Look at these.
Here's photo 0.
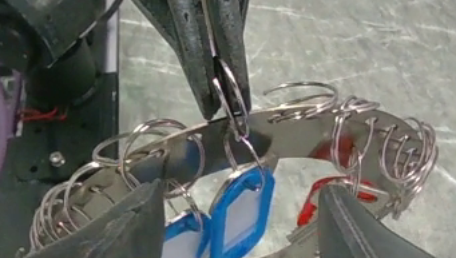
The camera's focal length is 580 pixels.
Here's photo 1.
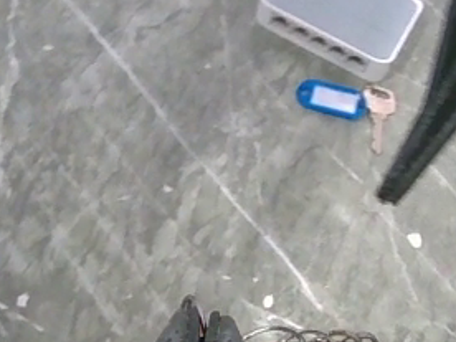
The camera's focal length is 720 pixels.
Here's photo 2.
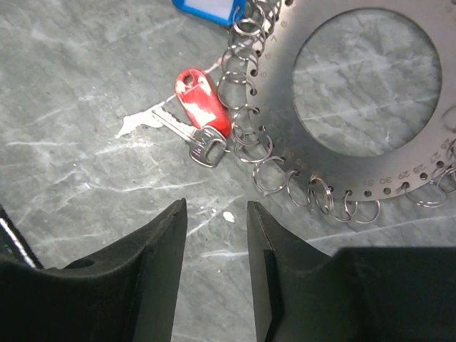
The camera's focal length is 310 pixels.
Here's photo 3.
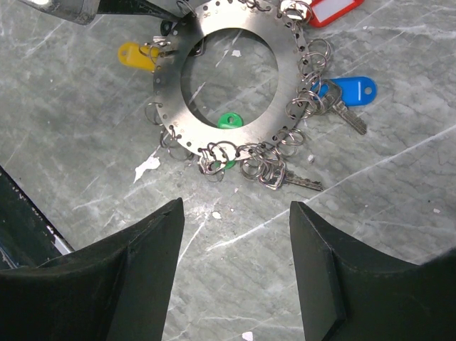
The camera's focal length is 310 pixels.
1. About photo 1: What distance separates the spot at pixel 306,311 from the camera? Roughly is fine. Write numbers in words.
seventeen inches
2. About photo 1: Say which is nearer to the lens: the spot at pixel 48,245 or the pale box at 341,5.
the spot at pixel 48,245
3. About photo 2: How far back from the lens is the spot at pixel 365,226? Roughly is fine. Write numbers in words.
eight inches
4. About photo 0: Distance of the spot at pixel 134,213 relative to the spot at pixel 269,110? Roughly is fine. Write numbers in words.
two inches
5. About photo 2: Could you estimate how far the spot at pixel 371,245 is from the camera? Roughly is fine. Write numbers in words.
eight inches
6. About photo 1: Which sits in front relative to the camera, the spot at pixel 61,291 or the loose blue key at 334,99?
the spot at pixel 61,291
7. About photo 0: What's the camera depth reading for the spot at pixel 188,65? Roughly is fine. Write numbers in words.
six inches
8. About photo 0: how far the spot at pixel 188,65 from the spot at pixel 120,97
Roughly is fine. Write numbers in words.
sixteen inches
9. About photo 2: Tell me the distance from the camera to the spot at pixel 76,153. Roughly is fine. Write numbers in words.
eight inches
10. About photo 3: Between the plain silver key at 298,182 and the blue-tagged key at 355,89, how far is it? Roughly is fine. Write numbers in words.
three inches
